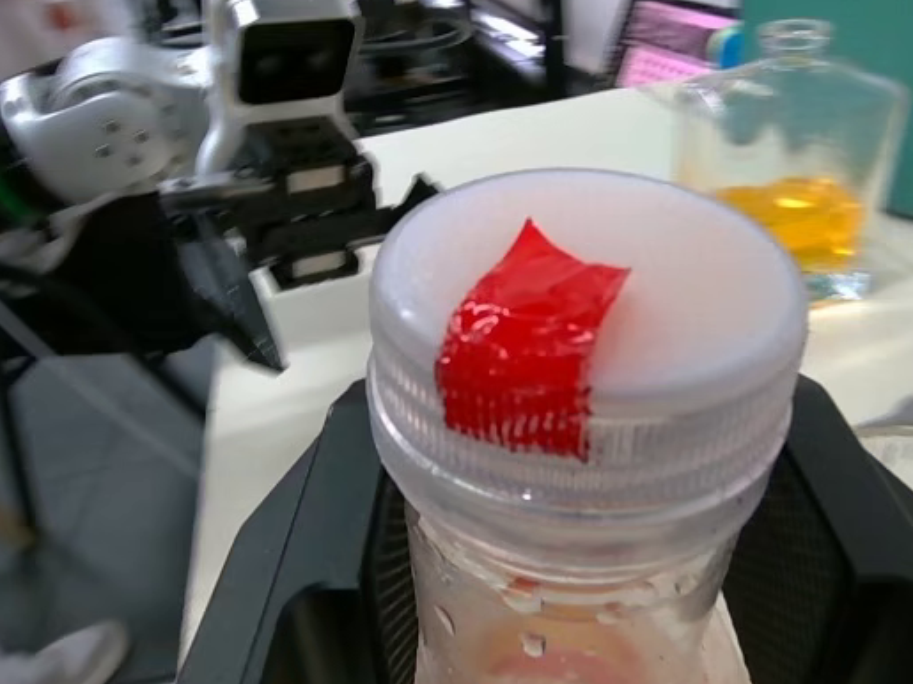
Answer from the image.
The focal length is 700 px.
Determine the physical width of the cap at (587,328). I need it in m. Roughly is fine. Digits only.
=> 0.04
